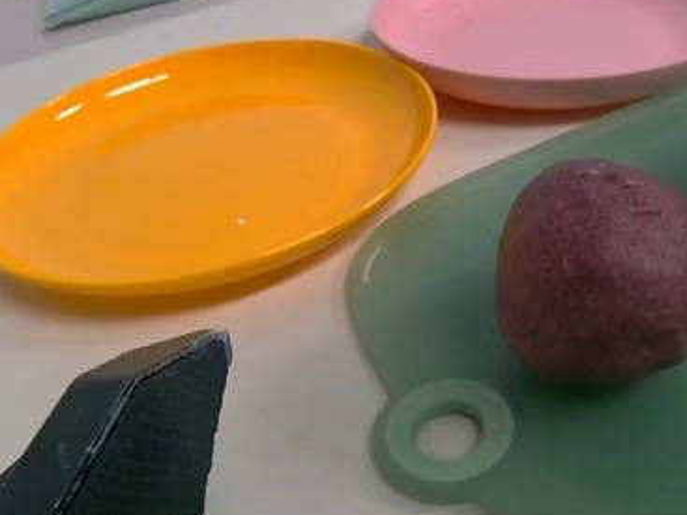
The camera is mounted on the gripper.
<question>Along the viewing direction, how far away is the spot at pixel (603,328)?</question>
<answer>The camera is 16.1 cm from the spot at pixel (603,328).</answer>
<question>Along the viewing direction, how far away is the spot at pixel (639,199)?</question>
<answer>The camera is 16.7 cm from the spot at pixel (639,199).</answer>
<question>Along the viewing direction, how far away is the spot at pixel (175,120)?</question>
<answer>The camera is 36.5 cm from the spot at pixel (175,120).</answer>
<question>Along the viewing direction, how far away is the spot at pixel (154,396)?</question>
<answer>The camera is 8.0 cm from the spot at pixel (154,396).</answer>
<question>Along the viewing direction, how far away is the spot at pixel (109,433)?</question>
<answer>The camera is 7.0 cm from the spot at pixel (109,433).</answer>
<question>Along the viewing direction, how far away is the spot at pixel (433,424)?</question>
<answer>The camera is 19.2 cm from the spot at pixel (433,424).</answer>
